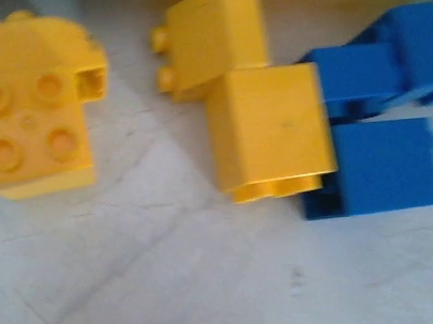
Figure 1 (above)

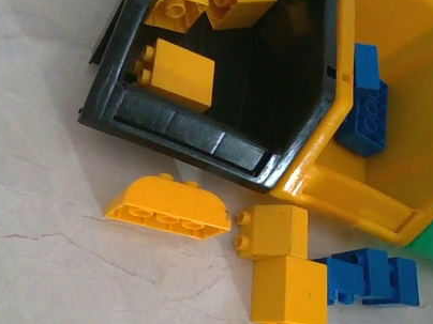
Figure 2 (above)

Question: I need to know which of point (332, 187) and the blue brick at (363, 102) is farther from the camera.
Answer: the blue brick at (363, 102)

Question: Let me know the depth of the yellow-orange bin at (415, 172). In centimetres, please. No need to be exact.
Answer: 32 centimetres

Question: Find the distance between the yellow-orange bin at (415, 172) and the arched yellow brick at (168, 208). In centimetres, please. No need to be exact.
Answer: 20 centimetres

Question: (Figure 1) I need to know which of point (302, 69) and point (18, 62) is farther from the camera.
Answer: point (302, 69)

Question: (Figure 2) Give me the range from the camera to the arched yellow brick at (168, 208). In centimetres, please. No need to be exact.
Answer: 21 centimetres

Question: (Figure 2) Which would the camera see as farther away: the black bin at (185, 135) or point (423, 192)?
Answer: point (423, 192)

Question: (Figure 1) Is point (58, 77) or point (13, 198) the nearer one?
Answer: point (58, 77)

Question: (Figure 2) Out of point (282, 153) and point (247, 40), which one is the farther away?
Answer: point (247, 40)

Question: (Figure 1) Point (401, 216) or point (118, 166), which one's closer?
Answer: point (118, 166)

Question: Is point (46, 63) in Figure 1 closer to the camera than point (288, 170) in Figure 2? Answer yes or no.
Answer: yes

